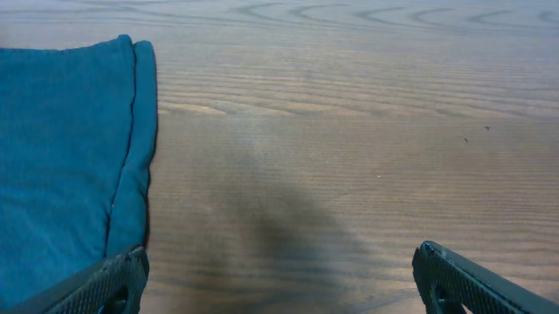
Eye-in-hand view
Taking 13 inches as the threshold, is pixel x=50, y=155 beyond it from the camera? no
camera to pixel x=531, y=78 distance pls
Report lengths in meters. around 0.379 meters
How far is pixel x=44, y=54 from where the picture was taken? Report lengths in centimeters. around 34.5 centimeters
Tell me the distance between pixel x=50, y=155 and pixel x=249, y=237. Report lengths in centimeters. around 19.0 centimeters
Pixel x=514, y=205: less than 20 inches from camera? yes
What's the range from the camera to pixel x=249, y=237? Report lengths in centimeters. around 22.0 centimeters
